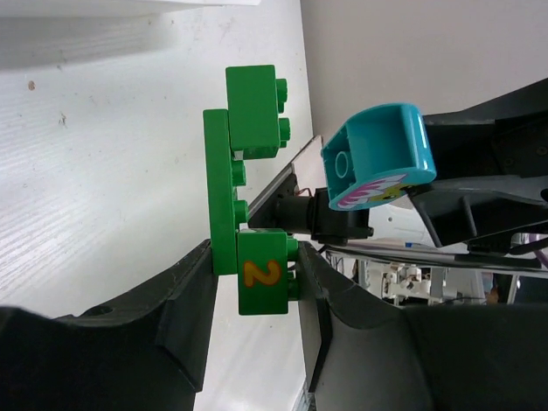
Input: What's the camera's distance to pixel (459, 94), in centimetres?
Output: 64.1 centimetres.
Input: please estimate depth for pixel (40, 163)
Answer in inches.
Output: 8.6 inches.
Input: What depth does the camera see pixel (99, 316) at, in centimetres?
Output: 6.6 centimetres.
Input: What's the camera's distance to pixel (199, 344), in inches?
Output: 4.1 inches.
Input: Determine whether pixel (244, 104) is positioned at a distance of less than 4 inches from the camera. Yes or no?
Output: No.
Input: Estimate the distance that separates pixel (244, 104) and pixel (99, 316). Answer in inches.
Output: 3.7 inches.
